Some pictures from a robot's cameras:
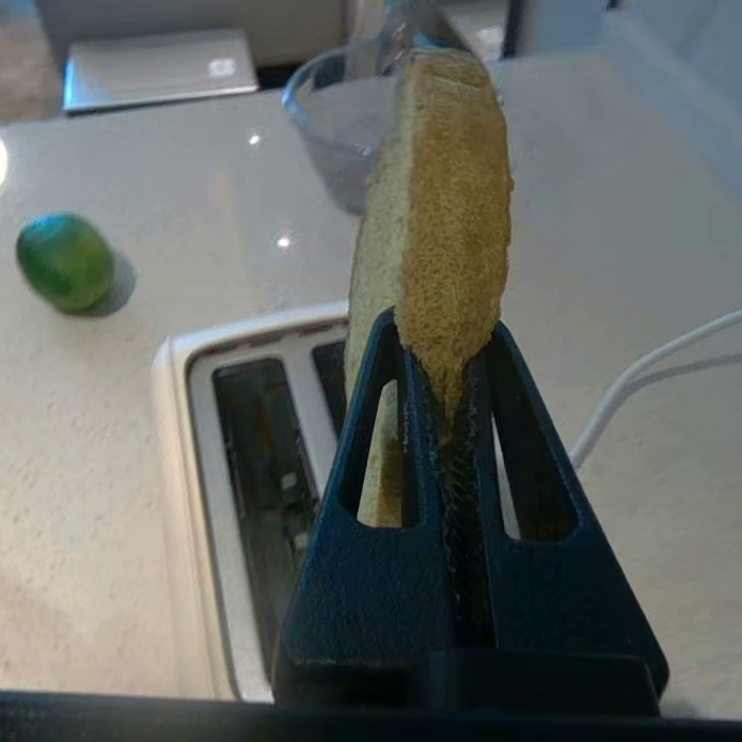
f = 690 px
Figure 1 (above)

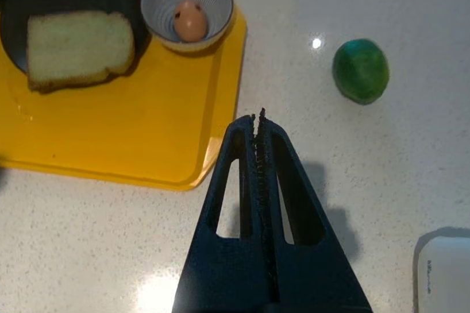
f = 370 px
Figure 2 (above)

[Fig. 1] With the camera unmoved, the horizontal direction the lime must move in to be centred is right.
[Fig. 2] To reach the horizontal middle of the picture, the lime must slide left.
